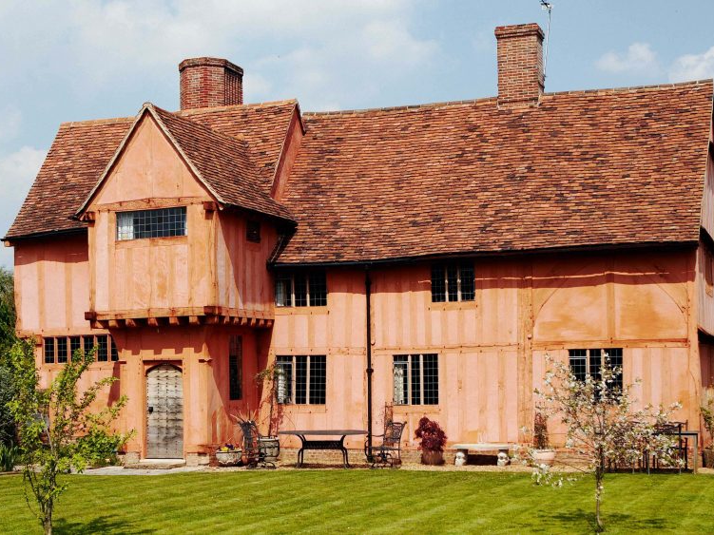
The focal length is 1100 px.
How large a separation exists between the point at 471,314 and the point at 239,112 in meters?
10.3

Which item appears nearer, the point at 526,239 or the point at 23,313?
the point at 526,239

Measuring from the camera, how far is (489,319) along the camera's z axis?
1100 inches

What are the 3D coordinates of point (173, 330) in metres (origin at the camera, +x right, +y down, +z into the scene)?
(-4.64, 1.59, 27.90)

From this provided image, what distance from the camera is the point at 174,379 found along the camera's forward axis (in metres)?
28.2

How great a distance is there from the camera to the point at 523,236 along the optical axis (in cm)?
2744

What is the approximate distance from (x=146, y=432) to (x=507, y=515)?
1304cm

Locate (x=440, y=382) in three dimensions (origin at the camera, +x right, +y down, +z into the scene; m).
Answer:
(2.15, 2.95, 28.28)

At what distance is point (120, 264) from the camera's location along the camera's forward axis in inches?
1097

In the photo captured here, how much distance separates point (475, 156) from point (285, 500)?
13.6m

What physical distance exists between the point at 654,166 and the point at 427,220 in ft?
19.7

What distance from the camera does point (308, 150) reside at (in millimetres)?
33222

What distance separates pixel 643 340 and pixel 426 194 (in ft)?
24.0

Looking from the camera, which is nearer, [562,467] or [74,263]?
[562,467]

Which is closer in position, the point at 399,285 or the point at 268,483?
the point at 268,483

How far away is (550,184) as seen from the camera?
2891cm

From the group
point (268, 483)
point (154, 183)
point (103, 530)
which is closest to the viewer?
point (103, 530)

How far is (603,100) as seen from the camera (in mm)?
31126

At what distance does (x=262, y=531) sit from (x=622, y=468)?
11.2 meters

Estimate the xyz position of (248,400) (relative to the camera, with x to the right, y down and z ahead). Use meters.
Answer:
(-2.89, 3.55, 29.41)

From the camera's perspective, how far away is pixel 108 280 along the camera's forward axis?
28.0m

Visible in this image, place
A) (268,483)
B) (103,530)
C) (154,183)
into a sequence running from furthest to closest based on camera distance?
(154,183)
(268,483)
(103,530)

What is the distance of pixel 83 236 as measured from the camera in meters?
31.2
